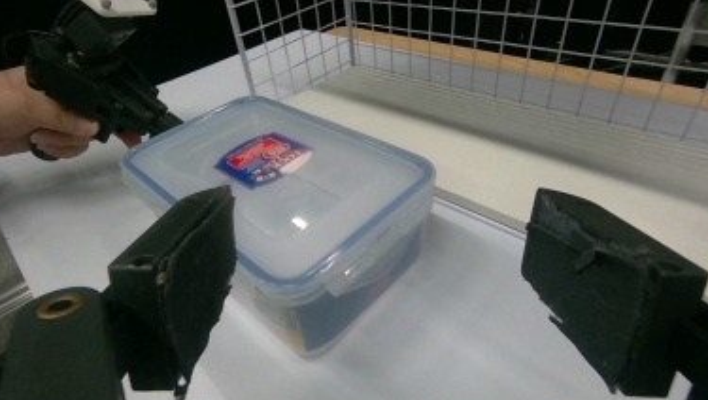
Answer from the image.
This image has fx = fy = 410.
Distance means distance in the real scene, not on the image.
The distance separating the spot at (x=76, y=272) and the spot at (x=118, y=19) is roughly 19.4 centimeters.
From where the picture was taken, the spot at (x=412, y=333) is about 23.2 centimeters away.
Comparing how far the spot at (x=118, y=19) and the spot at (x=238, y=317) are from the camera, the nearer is the spot at (x=238, y=317).
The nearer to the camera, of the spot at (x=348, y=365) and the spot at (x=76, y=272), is the spot at (x=348, y=365).
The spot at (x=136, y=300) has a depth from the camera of 6.4 centimeters.
